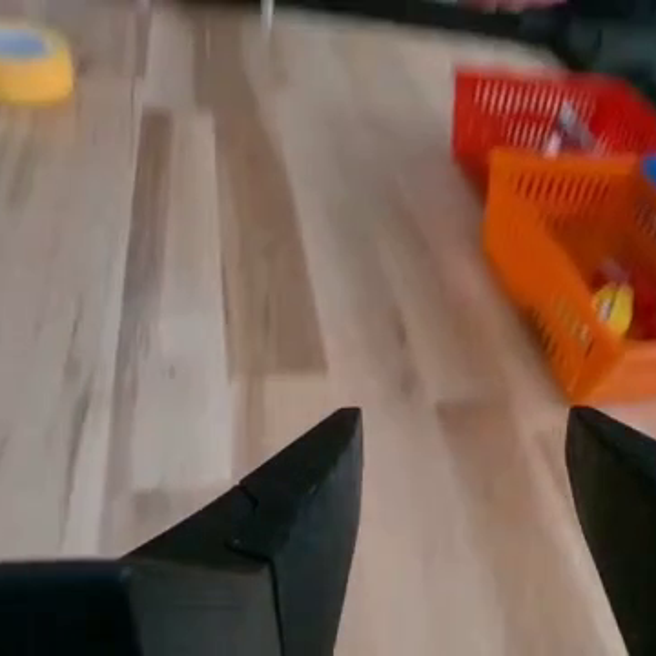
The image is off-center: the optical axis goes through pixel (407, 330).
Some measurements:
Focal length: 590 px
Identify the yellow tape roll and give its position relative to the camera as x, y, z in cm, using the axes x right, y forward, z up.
(-24.9, 35.7, 16.7)
